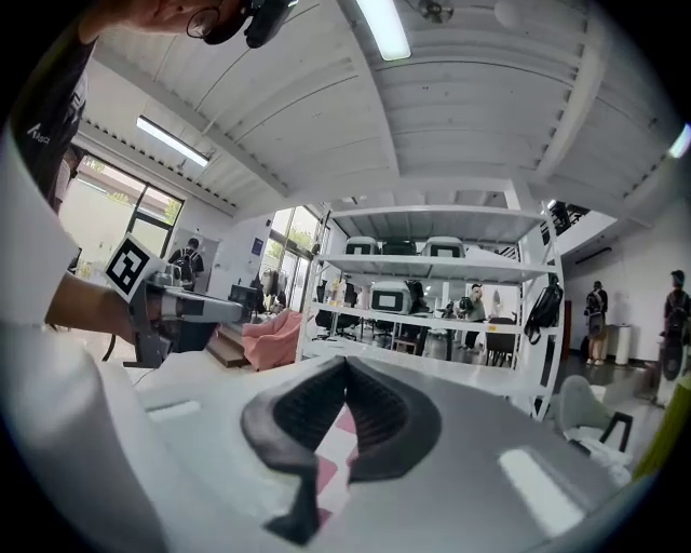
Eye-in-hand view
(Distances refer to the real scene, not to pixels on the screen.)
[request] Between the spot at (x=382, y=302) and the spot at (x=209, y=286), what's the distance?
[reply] 368.0 centimetres
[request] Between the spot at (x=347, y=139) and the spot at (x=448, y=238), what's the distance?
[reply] 165.4 centimetres
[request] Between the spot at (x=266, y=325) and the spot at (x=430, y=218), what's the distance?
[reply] 228.7 centimetres
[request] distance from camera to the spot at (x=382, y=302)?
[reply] 122.9 centimetres
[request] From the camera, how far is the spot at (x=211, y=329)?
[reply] 19.6 centimetres
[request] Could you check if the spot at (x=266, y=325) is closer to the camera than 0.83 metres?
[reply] no
